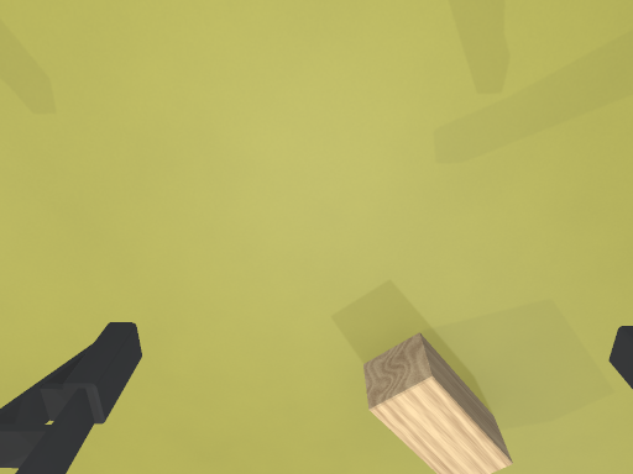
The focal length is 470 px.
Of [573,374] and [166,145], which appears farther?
[573,374]

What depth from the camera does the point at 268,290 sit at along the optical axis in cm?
15.7

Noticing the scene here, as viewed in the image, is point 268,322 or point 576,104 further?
point 268,322

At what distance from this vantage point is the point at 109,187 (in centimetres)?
13.8

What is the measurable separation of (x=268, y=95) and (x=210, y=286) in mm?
66

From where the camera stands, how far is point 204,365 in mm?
173

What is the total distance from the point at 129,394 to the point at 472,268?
13.5cm

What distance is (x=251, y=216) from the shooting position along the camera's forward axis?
0.143m

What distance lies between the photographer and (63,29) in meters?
0.118

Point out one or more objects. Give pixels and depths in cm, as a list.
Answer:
- block [434, 410]: 15.3 cm

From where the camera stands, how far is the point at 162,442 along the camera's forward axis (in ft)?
0.635

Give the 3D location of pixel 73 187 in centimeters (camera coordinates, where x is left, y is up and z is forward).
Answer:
(7.1, 1.5, 13.8)

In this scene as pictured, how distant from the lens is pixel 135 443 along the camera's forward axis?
19.4 cm

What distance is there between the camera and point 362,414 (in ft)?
0.609

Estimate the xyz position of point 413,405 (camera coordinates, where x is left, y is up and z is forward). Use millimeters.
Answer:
(-31, -55, 152)

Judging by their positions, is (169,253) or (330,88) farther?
(169,253)

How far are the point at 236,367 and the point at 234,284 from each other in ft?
0.121

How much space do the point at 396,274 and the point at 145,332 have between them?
0.293ft
